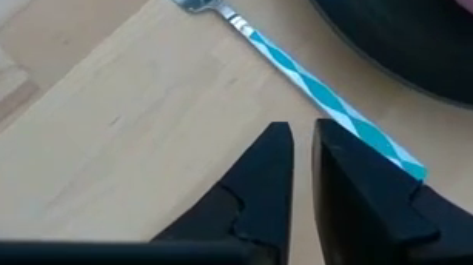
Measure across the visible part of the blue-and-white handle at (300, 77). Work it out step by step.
Actual size ≈ 14.4 cm
Edge pixels: (220, 13), (424, 178)
Apparent size = √((424 - 220)² + (178 - 13)²) = 262 px
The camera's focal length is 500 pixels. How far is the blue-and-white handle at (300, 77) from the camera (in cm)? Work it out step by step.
Depth = focal length · actual size / apparent size = 500 · 14.4 / 262 = 27.5 cm
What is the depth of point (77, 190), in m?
0.26
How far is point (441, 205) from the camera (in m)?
0.07
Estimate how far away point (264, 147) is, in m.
0.09
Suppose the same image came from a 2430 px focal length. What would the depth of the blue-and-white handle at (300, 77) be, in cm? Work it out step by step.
Depth = focal length · actual size / apparent size = 2430 · 14.4 / 262 = 133.6 cm
